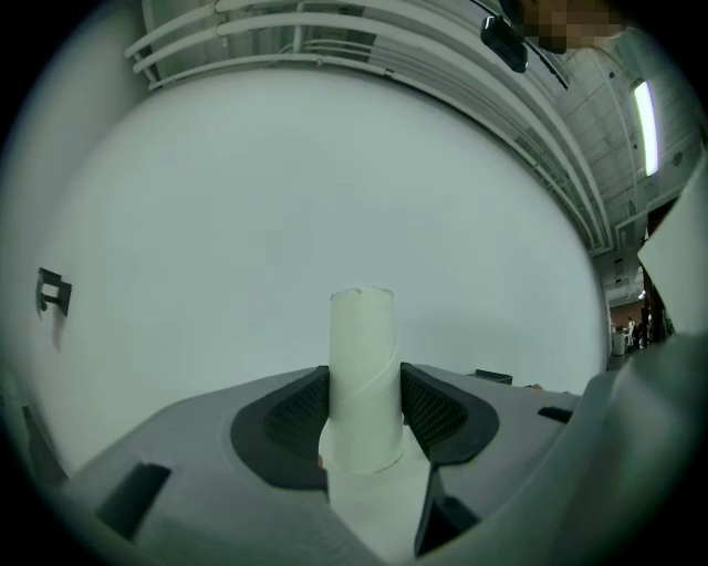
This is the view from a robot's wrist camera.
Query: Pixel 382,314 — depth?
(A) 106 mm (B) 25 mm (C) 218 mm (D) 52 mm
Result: A
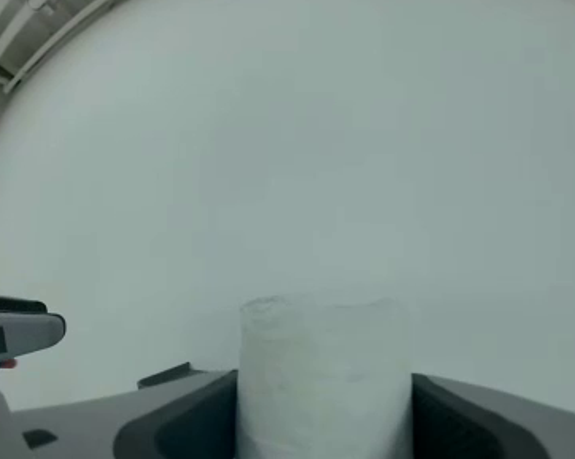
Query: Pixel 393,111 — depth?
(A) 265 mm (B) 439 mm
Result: A
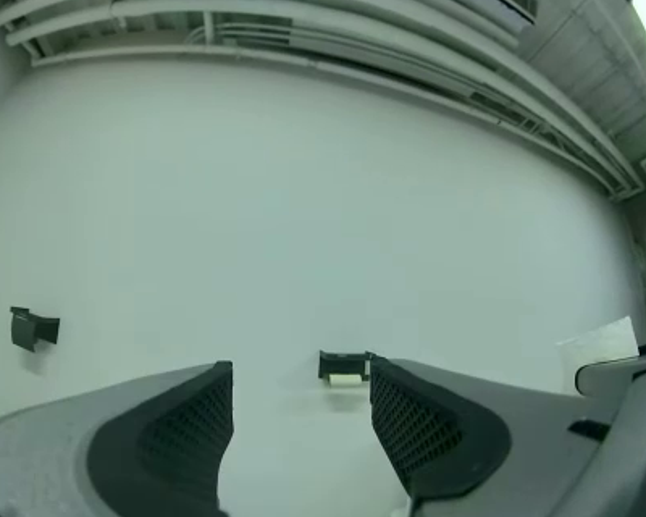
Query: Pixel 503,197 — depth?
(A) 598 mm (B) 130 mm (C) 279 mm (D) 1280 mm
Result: D
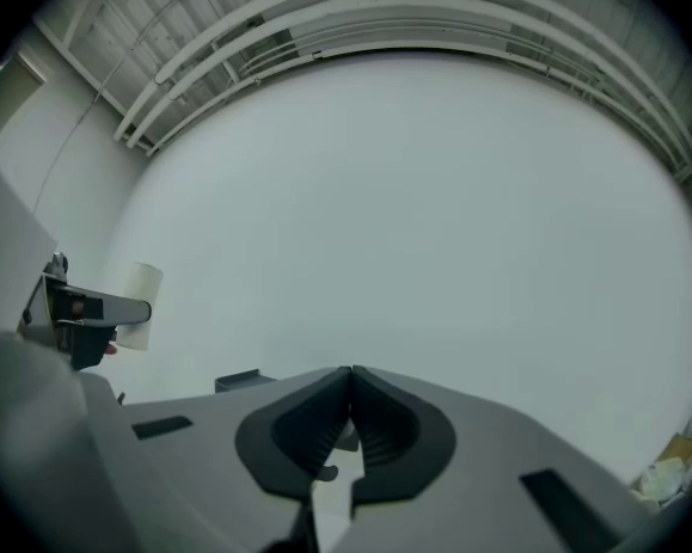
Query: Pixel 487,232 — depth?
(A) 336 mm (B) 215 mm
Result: B
